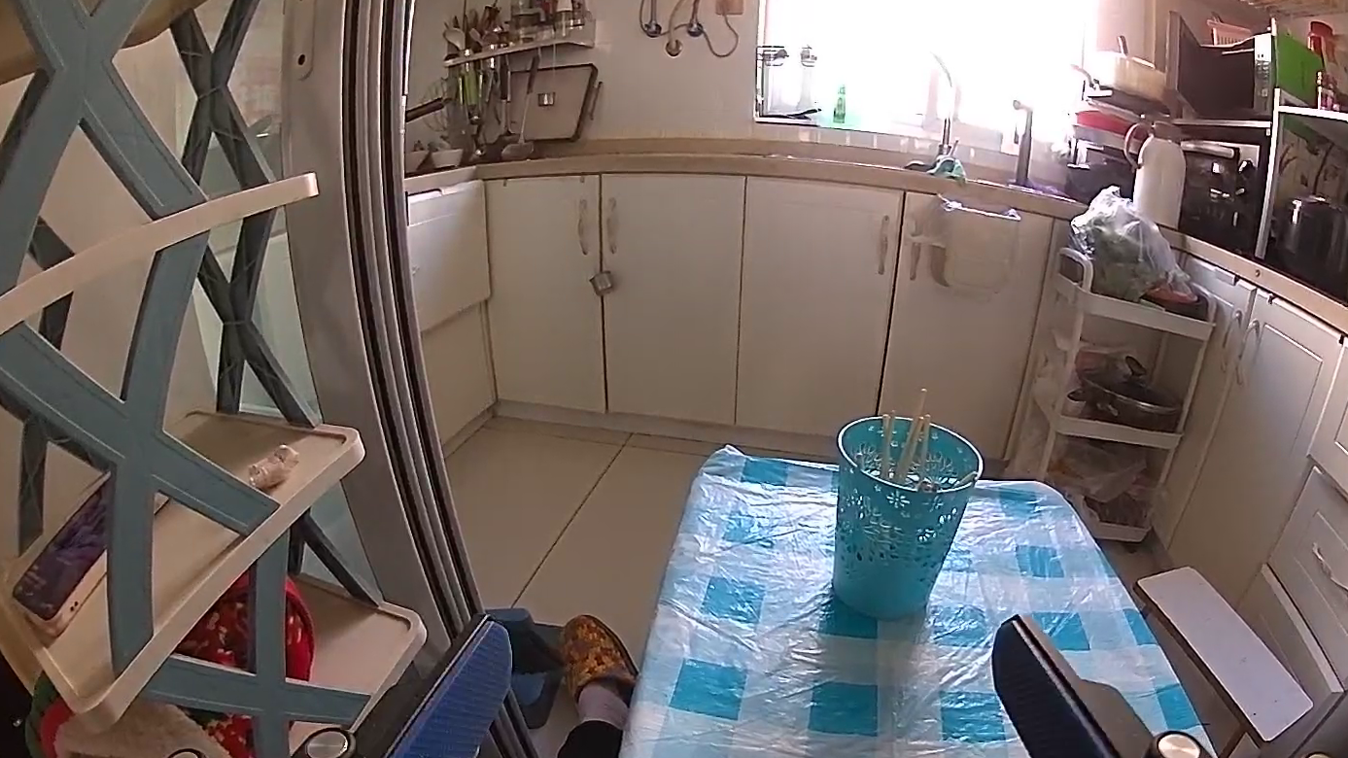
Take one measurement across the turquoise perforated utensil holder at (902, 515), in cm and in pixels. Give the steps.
Physical size ≈ 11.0 cm
Opposite edges: (836, 516), (961, 521)
Apparent size = √((961 - 836)² + (521 - 516)²) = 125 px
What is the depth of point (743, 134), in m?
1.700
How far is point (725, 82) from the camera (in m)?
1.627
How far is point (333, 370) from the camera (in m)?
0.381
